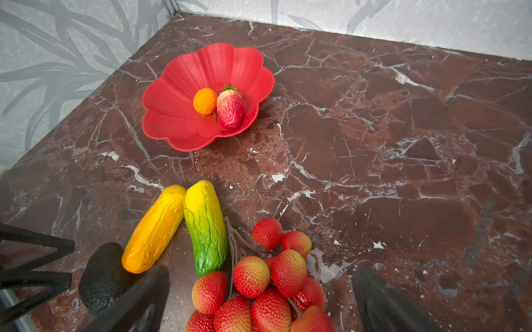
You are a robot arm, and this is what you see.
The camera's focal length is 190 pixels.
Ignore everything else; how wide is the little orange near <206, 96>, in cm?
Looks like 4 centimetres.
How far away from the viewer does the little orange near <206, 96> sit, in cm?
Roughly 35 centimetres.
